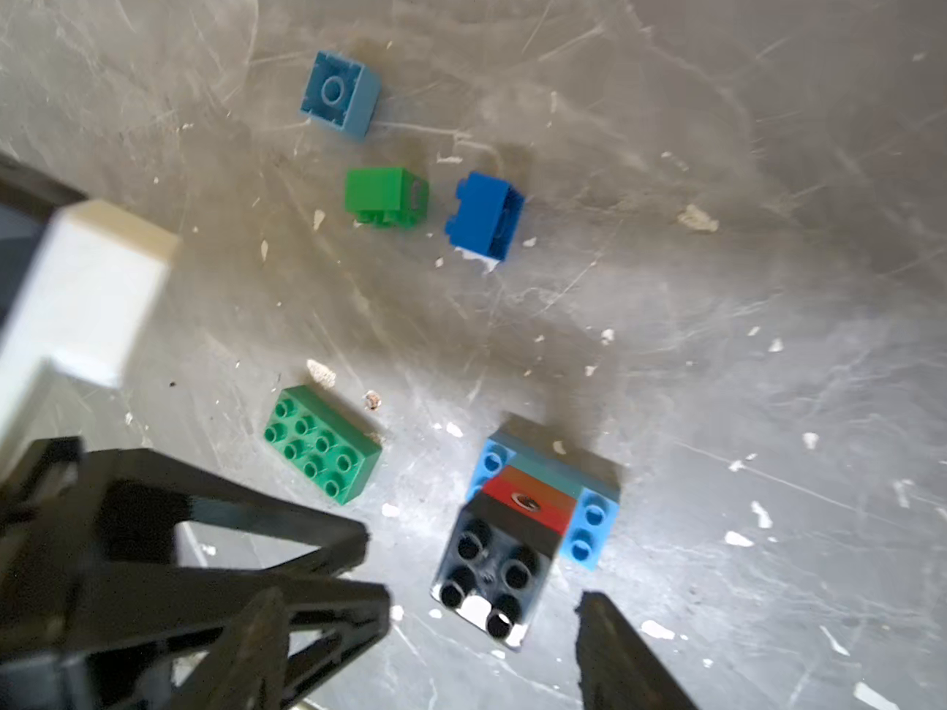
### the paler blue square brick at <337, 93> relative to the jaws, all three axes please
4.7 centimetres to the left, 8.0 centimetres up and 22.8 centimetres forward

